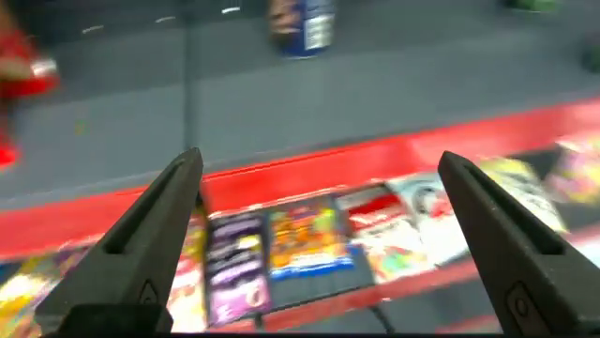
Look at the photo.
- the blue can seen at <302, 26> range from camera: 34 centimeters.
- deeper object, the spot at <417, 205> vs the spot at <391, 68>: The spot at <417, 205>.
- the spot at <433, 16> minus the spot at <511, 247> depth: 33 centimeters.
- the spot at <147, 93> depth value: 33 centimeters.
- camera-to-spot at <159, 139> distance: 28 centimeters.
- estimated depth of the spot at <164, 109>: 31 centimeters.
